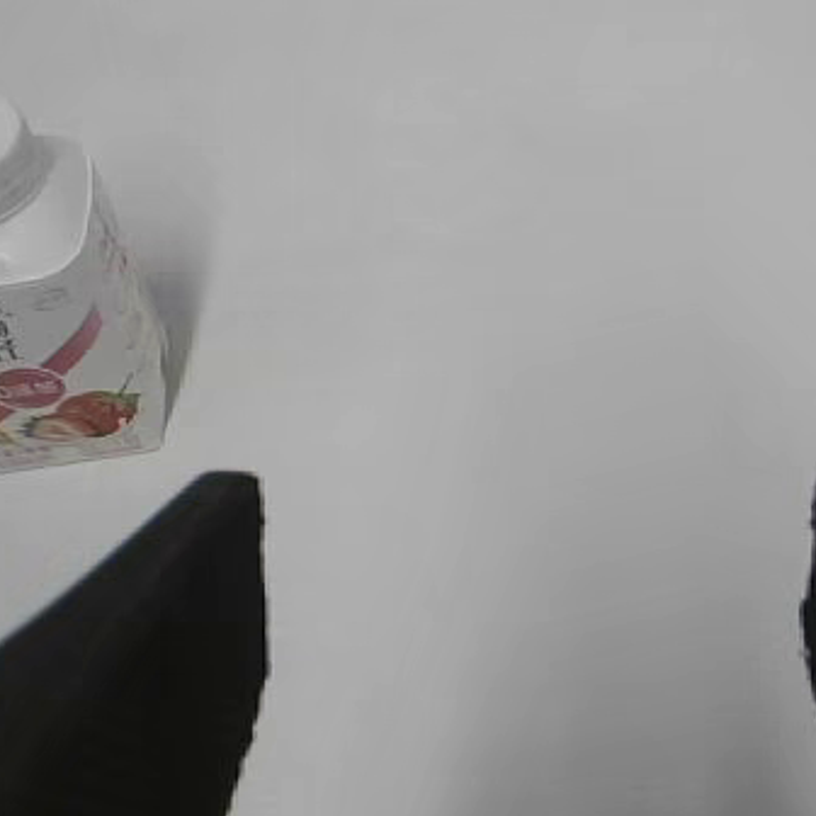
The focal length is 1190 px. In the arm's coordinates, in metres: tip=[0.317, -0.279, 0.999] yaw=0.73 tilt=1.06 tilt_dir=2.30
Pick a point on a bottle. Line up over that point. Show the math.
Bottle: at (23, 314)
Going straight down, the gripper lands: below the picture
Offset right in the picture ≈ -0.134 m
Offset up in the picture ≈ 0.138 m
Picture right, in the arm's axes = (cos(yaw), sin(yaw)) = (cos(0.73), sin(0.73)) = (0.745, 0.667)
Picture up, in the arm's axes = (-sin(yaw), cos(yaw)) = (-0.667, 0.745)
Move = offset right × picture right + offset up × picture up = -0.134 × (0.745, 0.667) + 0.138 × (-0.667, 0.745) = (-0.192, 0.013) m
Target = tip + move = (0.317, -0.279) + (-0.192, 0.013) = (0.125, -0.266) m
Length of the move = √((-0.192)² + 0.013²) = 0.192 m
Lined up before the move (within 0.02 m)? 0.192 ≥ 0.02, so no
